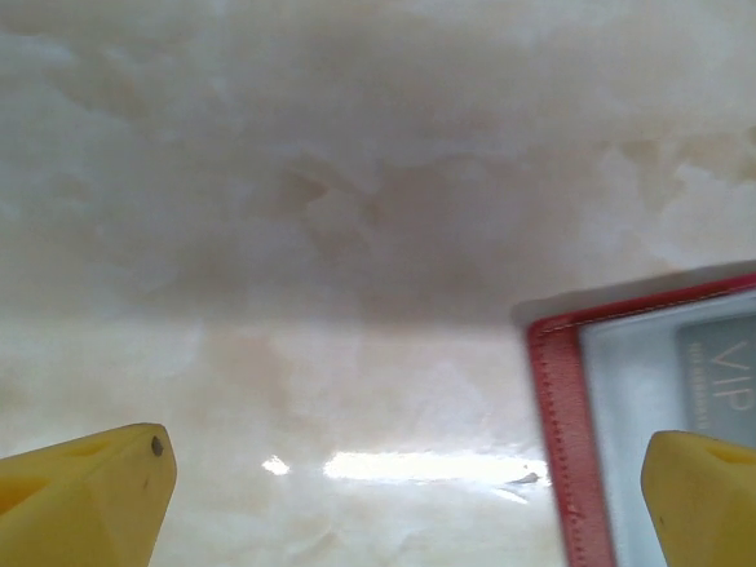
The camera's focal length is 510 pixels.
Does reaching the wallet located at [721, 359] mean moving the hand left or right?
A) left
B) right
B
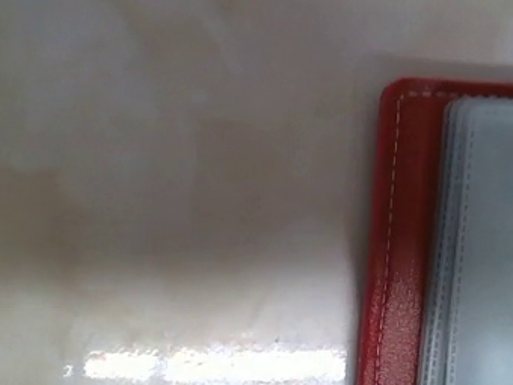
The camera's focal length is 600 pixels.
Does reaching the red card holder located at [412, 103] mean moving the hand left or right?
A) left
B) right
B
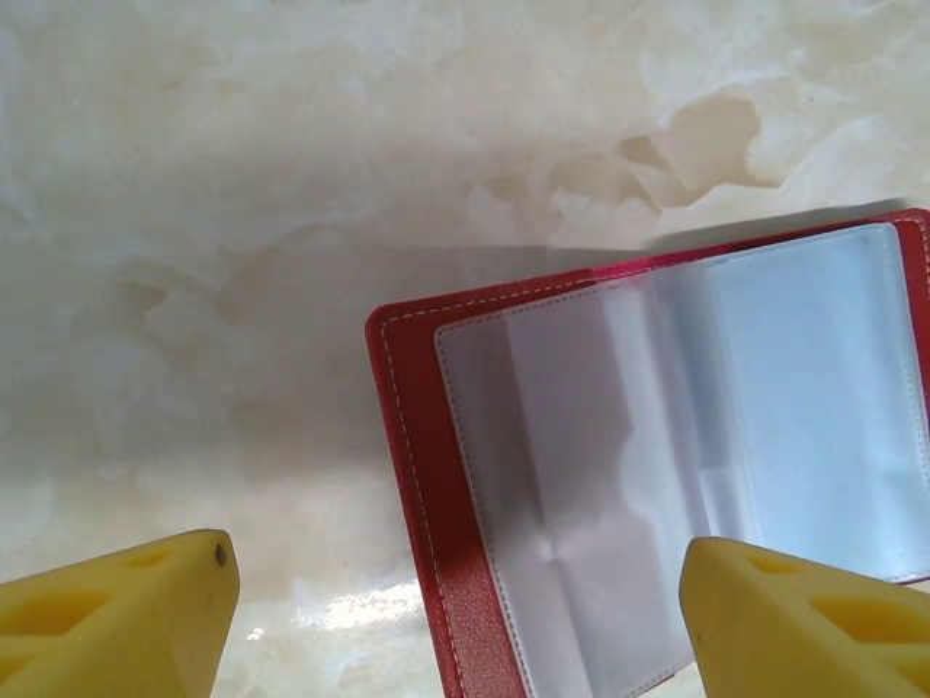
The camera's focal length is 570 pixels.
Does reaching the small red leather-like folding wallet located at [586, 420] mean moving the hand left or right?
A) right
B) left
A
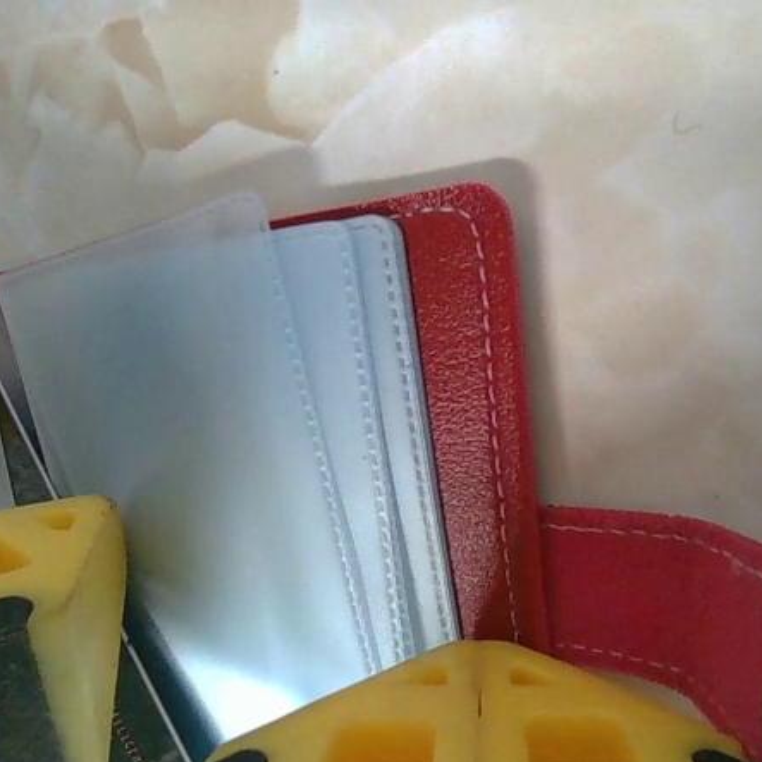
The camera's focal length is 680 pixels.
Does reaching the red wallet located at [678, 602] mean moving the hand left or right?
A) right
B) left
A
